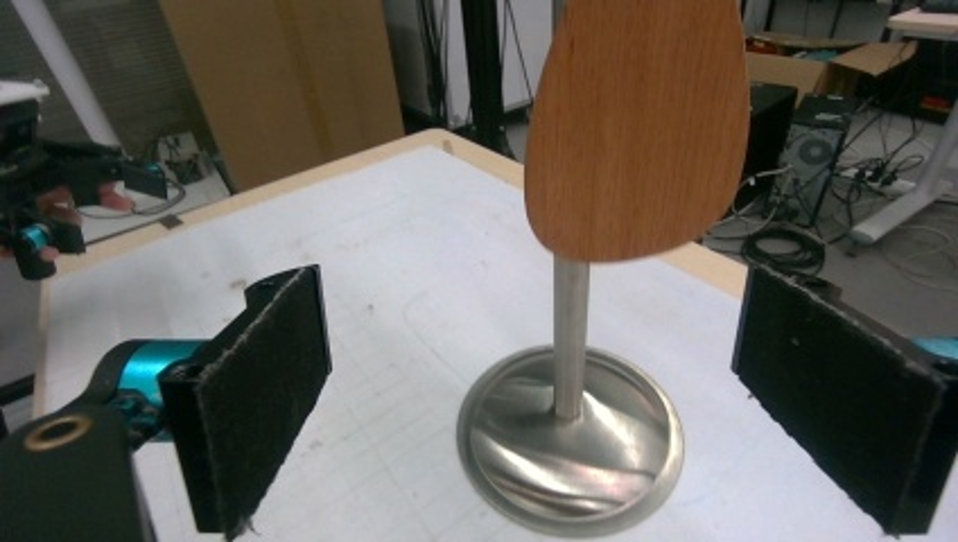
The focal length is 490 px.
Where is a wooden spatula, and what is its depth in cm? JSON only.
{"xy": [640, 116], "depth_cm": 15.3}
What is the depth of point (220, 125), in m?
1.823
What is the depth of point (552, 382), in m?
0.356
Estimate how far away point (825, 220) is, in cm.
165.1
